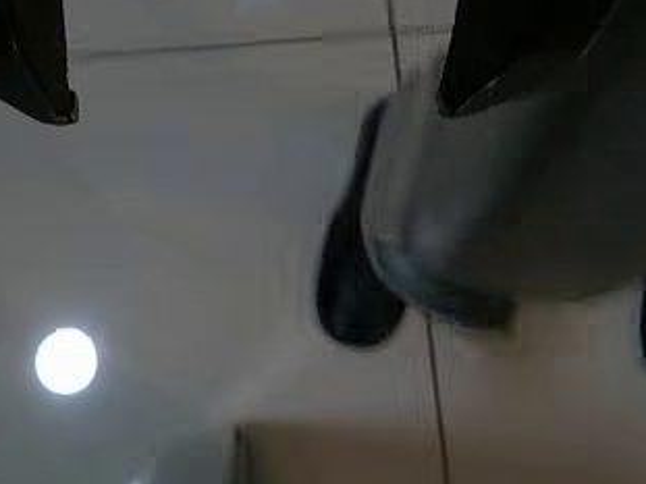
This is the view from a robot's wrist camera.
more remote of point (x=100, y=339) and point (x=574, y=28)	point (x=100, y=339)
point (x=111, y=59) depth (from camera)	63.1 centimeters
point (x=333, y=370) distance from viewpoint	64.9 centimeters
distance from camera to point (x=314, y=229)	65.0 centimeters
distance camera to point (x=308, y=233)	65.0 centimeters
